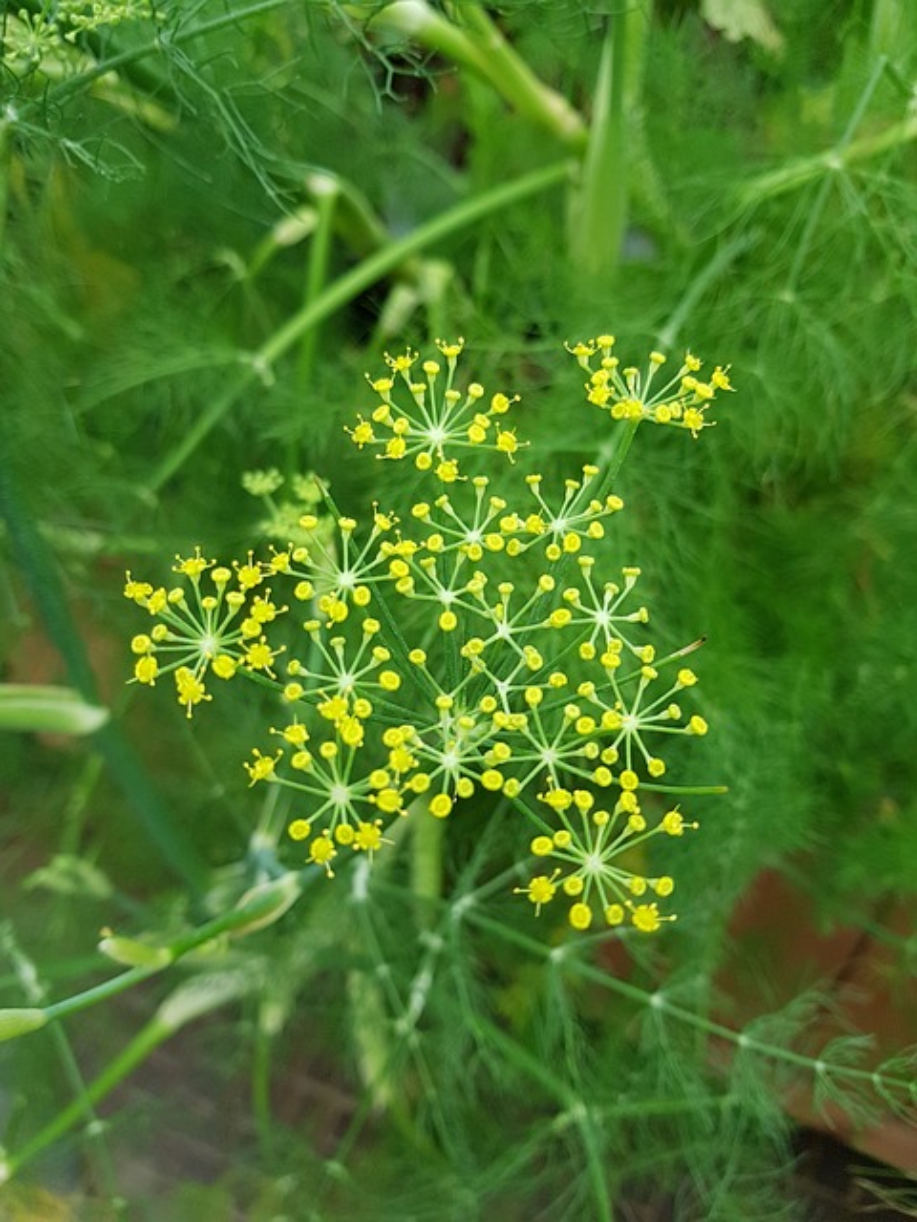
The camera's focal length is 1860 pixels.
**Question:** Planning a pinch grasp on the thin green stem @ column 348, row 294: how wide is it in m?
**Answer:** 0.005 m

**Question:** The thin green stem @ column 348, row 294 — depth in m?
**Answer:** 0.350 m

